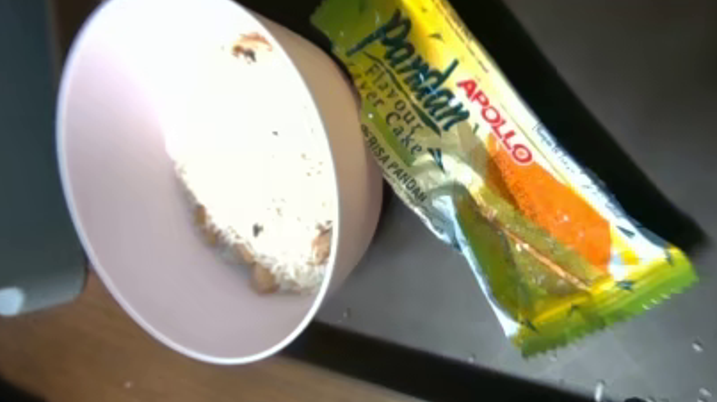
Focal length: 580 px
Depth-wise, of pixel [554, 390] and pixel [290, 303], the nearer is pixel [554, 390].
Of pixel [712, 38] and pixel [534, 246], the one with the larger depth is pixel [534, 246].
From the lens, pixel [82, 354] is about 0.339 m away.
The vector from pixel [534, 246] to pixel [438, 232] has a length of 0.029 m.
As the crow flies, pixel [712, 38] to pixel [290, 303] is 0.161 m.
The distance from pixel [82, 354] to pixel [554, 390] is 0.269 m.
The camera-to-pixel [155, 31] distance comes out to 0.200 m.
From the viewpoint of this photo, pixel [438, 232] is 0.174 m away.
